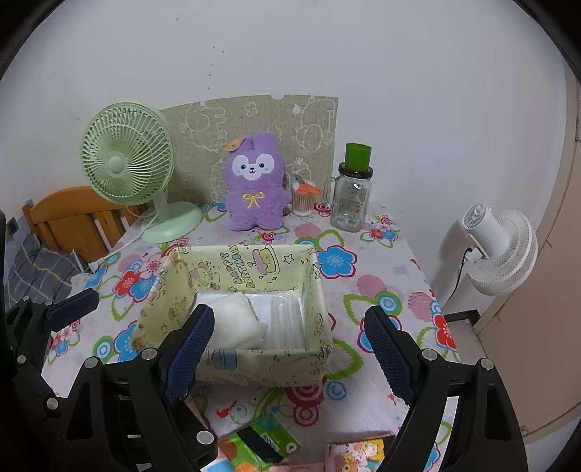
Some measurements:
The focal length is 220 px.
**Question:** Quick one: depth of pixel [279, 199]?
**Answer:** 470 mm.

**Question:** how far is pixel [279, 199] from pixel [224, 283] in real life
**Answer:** 232 mm.

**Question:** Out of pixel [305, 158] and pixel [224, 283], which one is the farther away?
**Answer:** Pixel [305, 158].

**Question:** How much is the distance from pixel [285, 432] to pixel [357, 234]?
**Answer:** 409 mm.

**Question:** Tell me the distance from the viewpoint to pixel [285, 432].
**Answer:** 170 mm.

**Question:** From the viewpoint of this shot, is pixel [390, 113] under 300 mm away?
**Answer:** No.

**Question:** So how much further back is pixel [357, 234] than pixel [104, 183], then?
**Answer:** 166 mm.

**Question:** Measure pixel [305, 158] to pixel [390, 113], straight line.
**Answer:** 249 mm.

